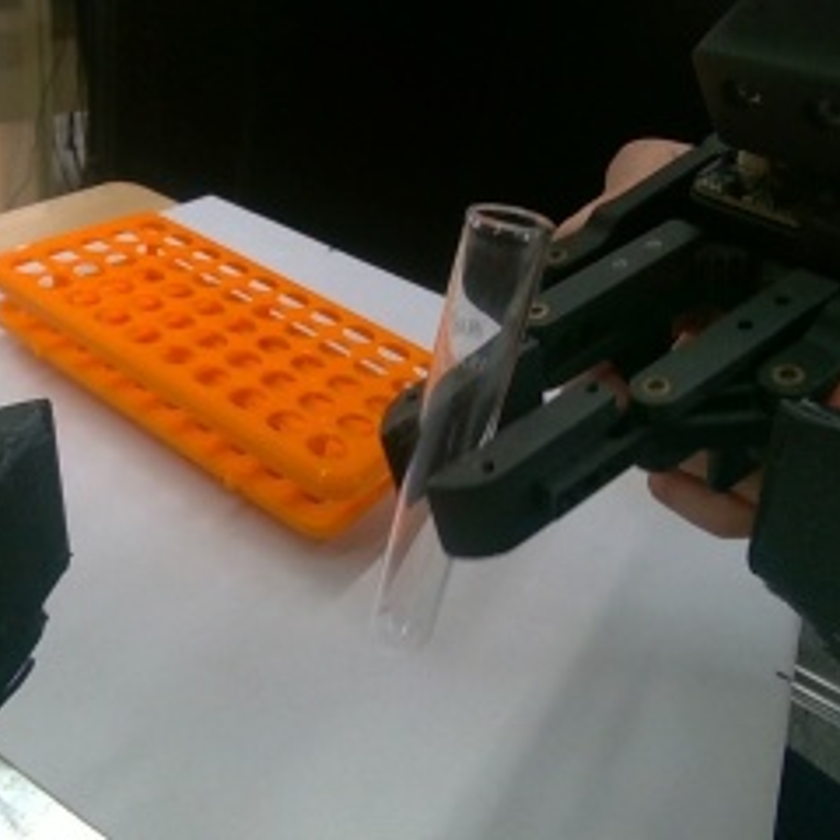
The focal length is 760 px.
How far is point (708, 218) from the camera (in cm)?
17.4
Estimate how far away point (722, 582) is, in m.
0.364
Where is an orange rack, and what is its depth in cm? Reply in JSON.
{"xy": [260, 376], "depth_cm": 35.8}
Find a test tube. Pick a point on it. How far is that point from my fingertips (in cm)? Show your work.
Where the fingertips would meet: pixel (396, 433), depth ~ 11.2 cm
Test tube: pixel (505, 232), depth ~ 12.3 cm
Ahead = object depth - fingertip depth = 12.3 - 11.2 = 1.1 cm
Right of the fingertips ~ 1.9 cm
Down from the fingertips ~ -3.2 cm
Distance = sqrt(ahead**2 + right**2 + down**2) = sqrt(1.1**2 + 1.9**2 + (-3.2)**2) = 3.9 cm
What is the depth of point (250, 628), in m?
0.302
